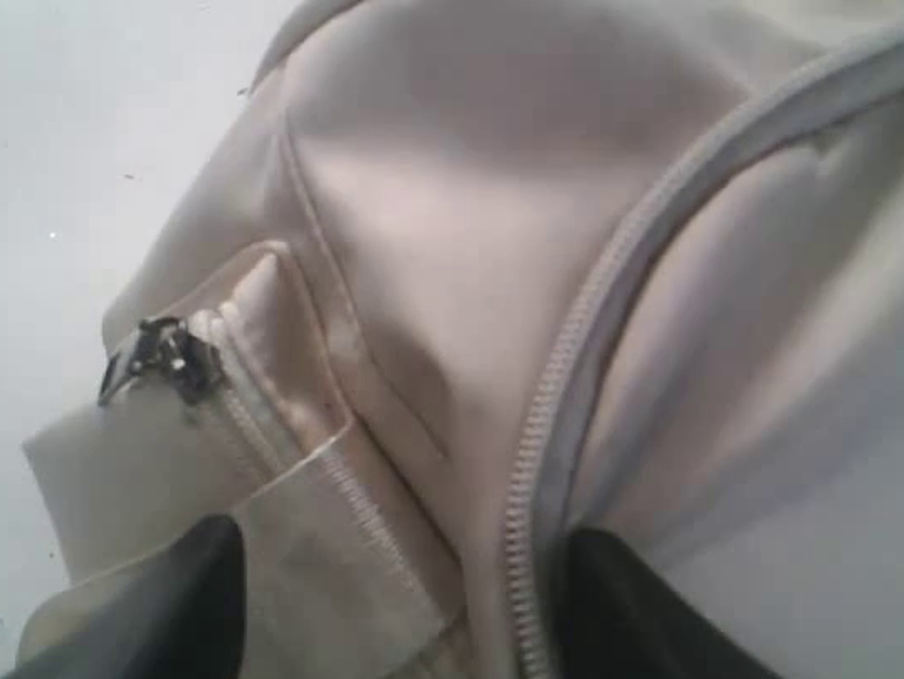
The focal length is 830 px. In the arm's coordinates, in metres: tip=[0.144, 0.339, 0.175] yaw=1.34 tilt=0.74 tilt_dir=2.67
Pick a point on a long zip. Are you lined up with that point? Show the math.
Long zip: pixel (546, 422)
Spot straight below the gripper: (403, 589)
Error right in the picture ~ 0.015 m
Error up in the picture ~ 0.021 m
Picture right, in the arm's axes = (cos(yaw), sin(yaw)) = (cos(1.34), sin(1.34)) = (0.229, 0.973)
Picture up, in the arm's axes = (-sin(yaw), cos(yaw)) = (-0.973, 0.229)
Move = error right * picture right + error up * picture up = 0.015 * (0.229, 0.973) + 0.021 * (-0.973, 0.229) = (-0.017, 0.019) m
Goal = tip + move = (0.144, 0.339) + (-0.017, 0.019) = (0.127, 0.358) m
Length of the move = sqrt((-0.017)**2 + 0.019**2) = 0.025 m
Lined up (within 0.02 m)? 0.025 >= 0.02, so no
